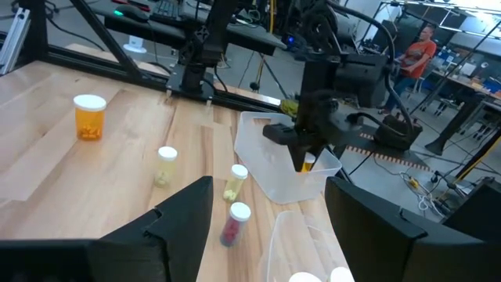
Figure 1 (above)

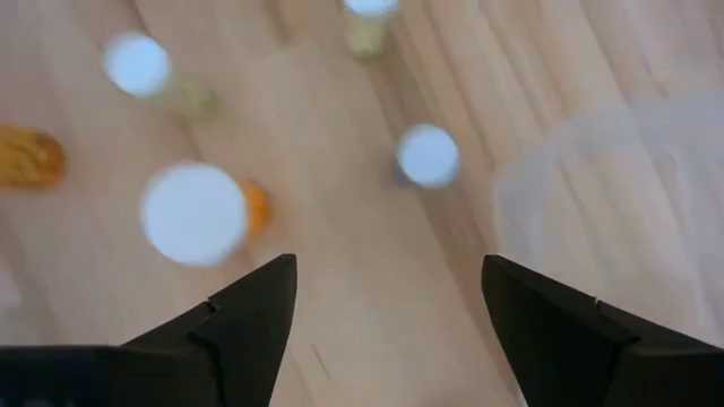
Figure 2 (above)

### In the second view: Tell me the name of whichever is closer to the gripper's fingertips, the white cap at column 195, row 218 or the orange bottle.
white cap

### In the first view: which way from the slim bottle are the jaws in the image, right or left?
right

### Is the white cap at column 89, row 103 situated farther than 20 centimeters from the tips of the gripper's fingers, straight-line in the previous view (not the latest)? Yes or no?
Yes

